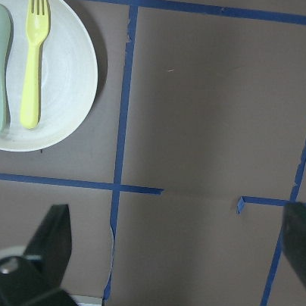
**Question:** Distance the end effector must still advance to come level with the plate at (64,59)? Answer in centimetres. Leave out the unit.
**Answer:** 28

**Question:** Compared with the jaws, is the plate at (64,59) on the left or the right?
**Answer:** left

